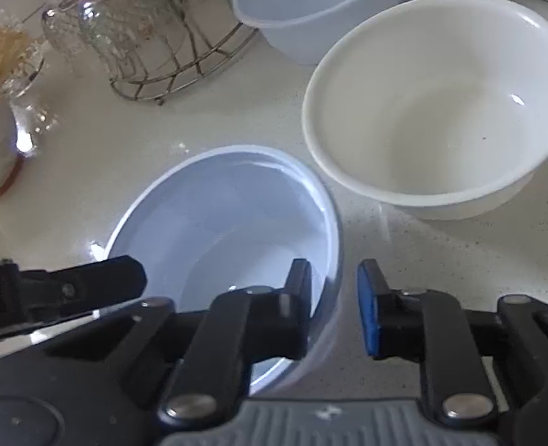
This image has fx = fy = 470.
Q1. does point (x=48, y=238) sit further than 100 millimeters away from the lens
Return a boolean.
A1. True

Q2. How much is the distance from point (x=466, y=65) to point (x=252, y=263) (mm)?
A2. 143

Q3. What's the distance from my viewpoint to point (x=466, y=65) (mm)?
A3. 213

Q4. what is distance of point (x=404, y=222) to the camera
Use mm.
A4. 211

Q5. does the camera sit more than 100 millimeters from point (x=165, y=322)
Return a boolean.
A5. False

Q6. How much distance separates the camera from point (x=386, y=61) (mm)?
A6. 220

Q7. the depth at point (x=252, y=263) (mm)?
A7. 200

